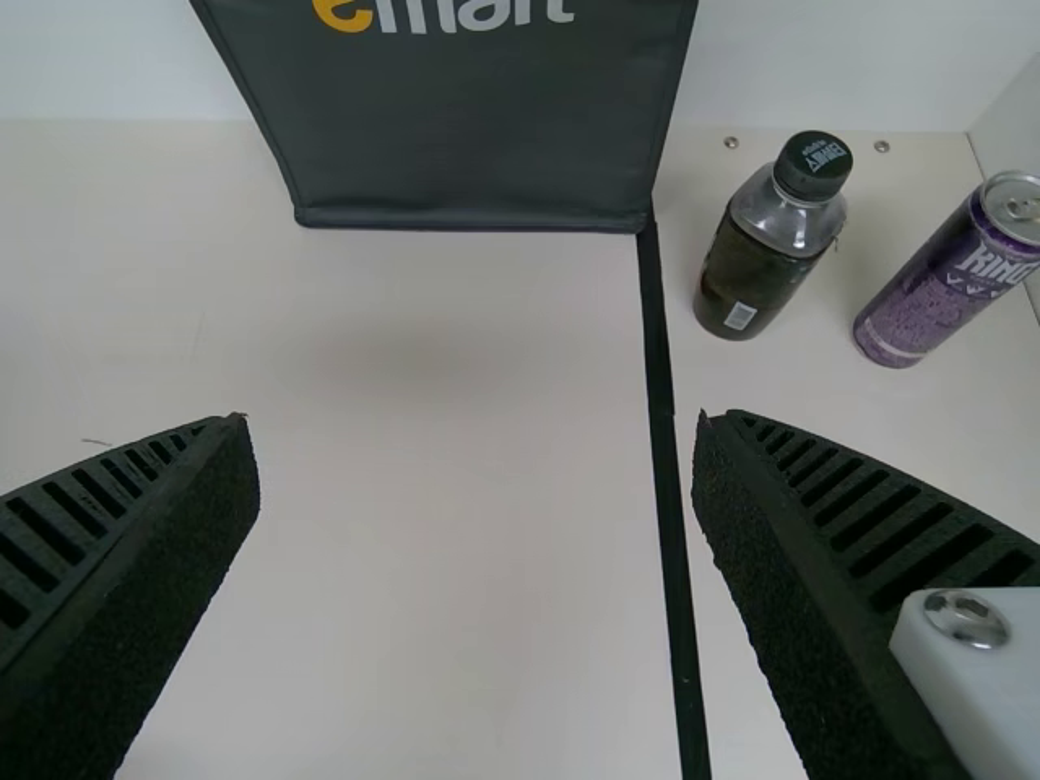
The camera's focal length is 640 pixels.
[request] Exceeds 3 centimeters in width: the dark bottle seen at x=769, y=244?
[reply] Yes
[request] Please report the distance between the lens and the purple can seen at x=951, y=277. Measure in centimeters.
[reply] 39.6 centimeters from the camera.
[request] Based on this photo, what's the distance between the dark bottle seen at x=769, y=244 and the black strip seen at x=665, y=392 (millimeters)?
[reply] Just about 134 millimeters.
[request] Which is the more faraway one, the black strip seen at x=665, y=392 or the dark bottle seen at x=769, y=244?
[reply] I think the black strip.
